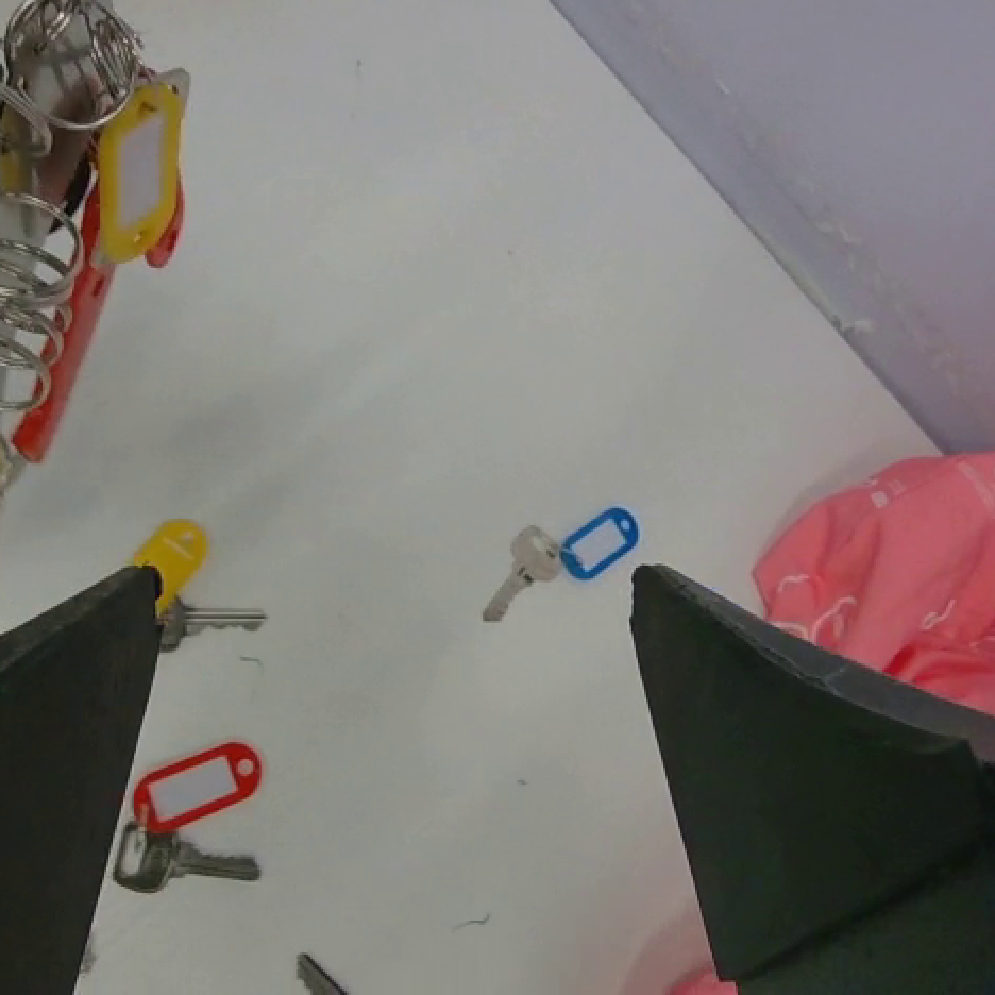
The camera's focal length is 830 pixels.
The silver key @ (536, 553) — depth in centimetres? Roughly is fine.
Answer:
Approximately 39 cm.
what length is the red-tagged key @ (196, 787)
I need it in centimetres. Roughly is fine.
Answer:
Probably 5 cm.
How much is the width of the red-tagged key @ (196, 787) in centimetres? Roughly is fine.
Answer:
2 cm wide.
